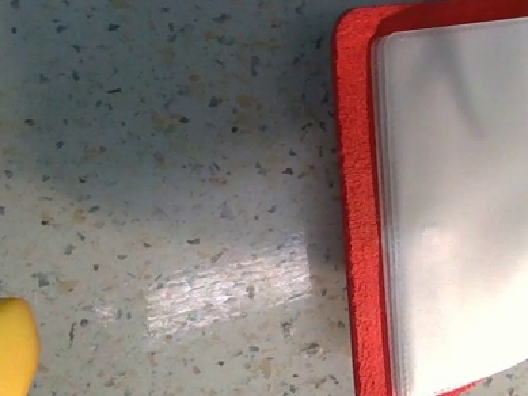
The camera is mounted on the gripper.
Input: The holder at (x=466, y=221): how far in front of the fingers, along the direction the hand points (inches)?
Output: 1.7
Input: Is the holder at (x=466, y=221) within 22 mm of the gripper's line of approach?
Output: Nope
